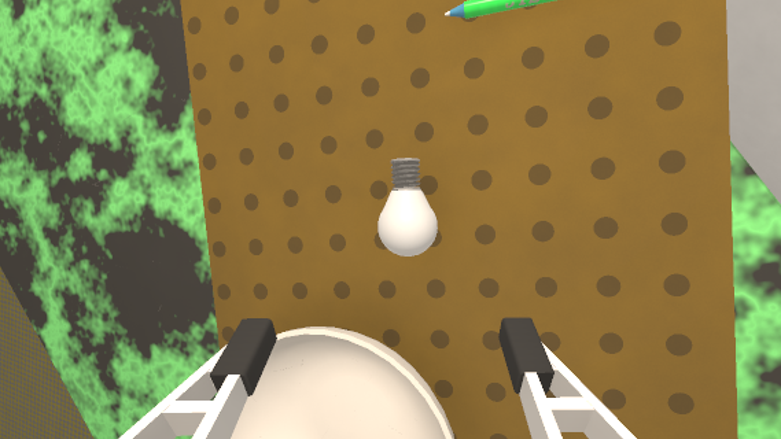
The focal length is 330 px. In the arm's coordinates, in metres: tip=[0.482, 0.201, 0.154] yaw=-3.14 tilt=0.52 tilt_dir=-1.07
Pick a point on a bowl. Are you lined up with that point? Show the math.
Bowl: at (339, 412)
Spot straight below the gripper: (438, 271)
Offset right in the image ≈ -0.064 m
Offset up in the image ≈ -0.098 m
Image right, in the arm's axes = (cos(yaw), sin(yaw)) = (cos(-3.14), sin(-3.14)) = (-1.000, -0.002)
Image up, in the arm's axes = (-sin(yaw), cos(yaw)) = (0.002, -1.000)
Move = offset right · image right + offset up · image up = -0.064 · (-1.000, -0.002) + (-0.098) · (0.002, -1.000) = (0.064, 0.098) m
Target = tip + move = (0.482, 0.201) + (0.064, 0.098) = (0.546, 0.299) m
Length of the move = √(0.064² + 0.098²) = 0.117 m
Lined up (within 0.02 m)? 0.117 ≥ 0.02, so no
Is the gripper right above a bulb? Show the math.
Bulb: at (406, 213)
Spot straight below the gripper: (438, 271)
Offset right in the image ≈ -0.011 m
Offset up in the image ≈ 0.036 m
Image right, in the arm's axes = (cos(yaw), sin(yaw)) = (cos(-3.14), sin(-3.14)) = (-1.000, -0.002)
Image up, in the arm's axes = (-sin(yaw), cos(yaw)) = (0.002, -1.000)
Move = offset right · image right + offset up · image up = -0.011 · (-1.000, -0.002) + 0.036 · (0.002, -1.000) = (0.011, -0.036) m
Target = tip + move = (0.482, 0.201) + (0.011, -0.036) = (0.493, 0.165) m
Length of the move = √(0.011² + (-0.036)²) = 0.038 m
Lined up (within 0.02 m)? 0.038 ≥ 0.02, so no
